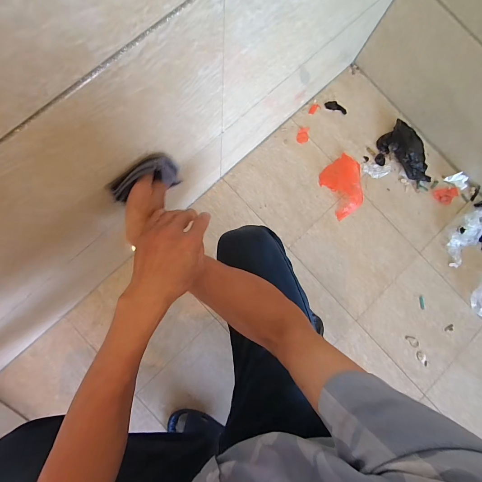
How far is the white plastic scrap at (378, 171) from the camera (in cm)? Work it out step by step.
Opposite edges: (361, 168), (390, 172)
Physical span ~ 9.2 cm
Span in pixels = sqrt((390 - 361)**2 + (172 - 168)**2) = 29 px
Focal length ~ 270 px
Depth = focal length * physical span / span in pixels = 270 * 9.2 / 29 = 85.7 cm
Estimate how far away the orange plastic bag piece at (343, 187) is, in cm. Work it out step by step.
Opposite edges: (333, 161), (358, 208)
Physical span ~ 16.5 cm
Span in pixels = sqrt((358 - 333)**2 + (208 - 161)**2) = 53 px
Depth = focal length * physical span / span in pixels = 270 * 16.5 / 53 = 84.1 cm
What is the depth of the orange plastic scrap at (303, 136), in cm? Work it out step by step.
Opposite edges: (302, 127), (302, 144)
Physical span ~ 5.4 cm
Span in pixels = 144 - 127 = 17 px
Depth = focal length * physical span / span in pixels = 270 * 5.4 / 17 = 85.8 cm
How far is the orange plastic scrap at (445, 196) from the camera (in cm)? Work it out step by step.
Opposite edges: (432, 194), (458, 194)
Physical span ~ 8.4 cm
Span in pixels = 458 - 432 = 26 px
Depth = focal length * physical span / span in pixels = 270 * 8.4 / 26 = 87.2 cm
